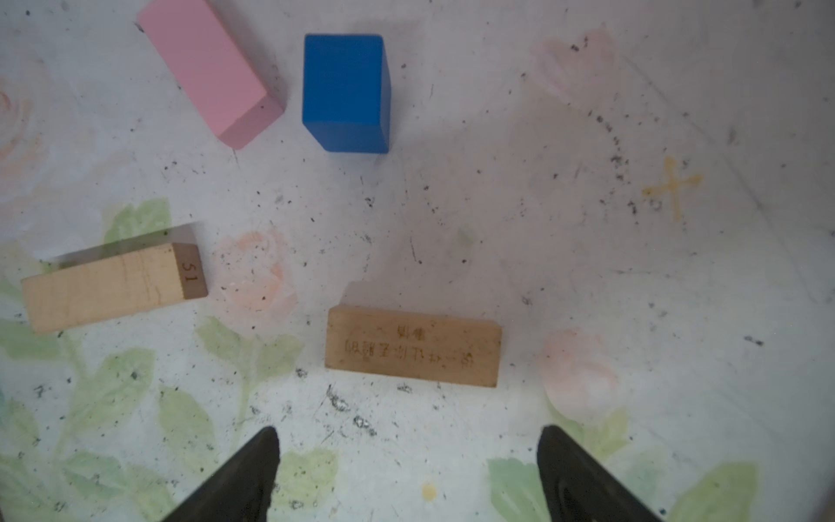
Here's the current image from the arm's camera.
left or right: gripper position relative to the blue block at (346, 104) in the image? right
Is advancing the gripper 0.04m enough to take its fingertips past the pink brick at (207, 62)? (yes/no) no
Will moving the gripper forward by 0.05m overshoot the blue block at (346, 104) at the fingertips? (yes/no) no
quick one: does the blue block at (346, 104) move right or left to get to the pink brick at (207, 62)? left
